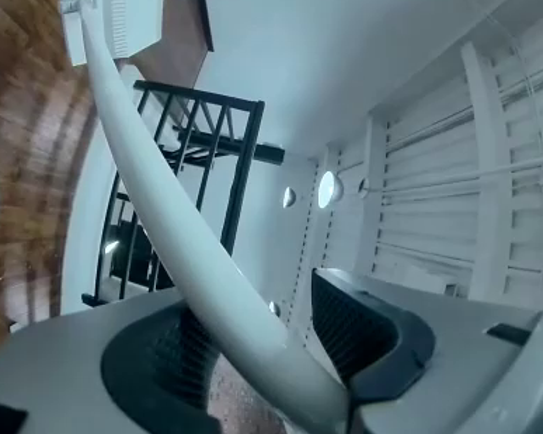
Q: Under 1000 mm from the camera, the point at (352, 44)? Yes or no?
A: No.
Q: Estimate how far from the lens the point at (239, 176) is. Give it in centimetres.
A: 113.4
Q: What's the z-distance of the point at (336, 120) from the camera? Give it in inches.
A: 150.4
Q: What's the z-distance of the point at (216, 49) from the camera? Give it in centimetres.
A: 233.2
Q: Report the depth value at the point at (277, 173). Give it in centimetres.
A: 537.9
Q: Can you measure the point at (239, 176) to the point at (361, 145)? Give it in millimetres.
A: 3477
